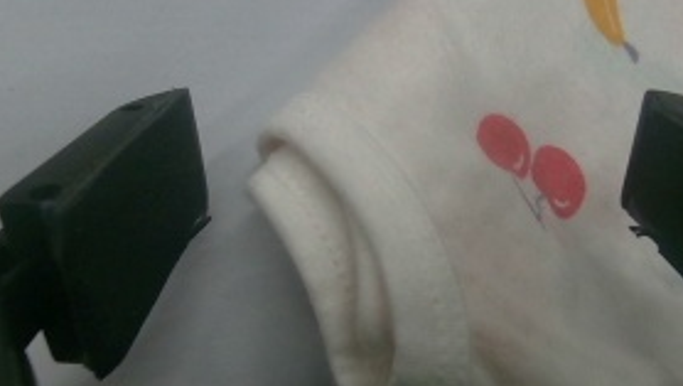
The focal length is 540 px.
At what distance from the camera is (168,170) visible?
0.289ft

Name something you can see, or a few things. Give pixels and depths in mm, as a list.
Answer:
- cloth [396, 244]: 79 mm

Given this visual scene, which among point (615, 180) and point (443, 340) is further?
point (615, 180)

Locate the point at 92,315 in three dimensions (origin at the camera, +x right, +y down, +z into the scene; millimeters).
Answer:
(-32, 16, 73)

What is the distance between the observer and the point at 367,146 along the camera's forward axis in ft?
0.287

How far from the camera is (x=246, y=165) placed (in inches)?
4.53

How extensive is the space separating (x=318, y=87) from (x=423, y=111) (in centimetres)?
1.9

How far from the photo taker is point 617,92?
0.116m

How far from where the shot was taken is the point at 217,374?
0.343 ft

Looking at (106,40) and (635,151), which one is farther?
(106,40)

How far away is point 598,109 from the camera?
11.4 cm

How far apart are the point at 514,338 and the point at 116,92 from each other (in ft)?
0.305

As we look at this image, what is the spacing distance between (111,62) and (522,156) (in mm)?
89

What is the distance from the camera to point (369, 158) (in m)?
0.087

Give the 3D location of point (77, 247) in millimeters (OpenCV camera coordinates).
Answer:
(-33, 7, 70)

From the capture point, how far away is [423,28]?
3.96 inches
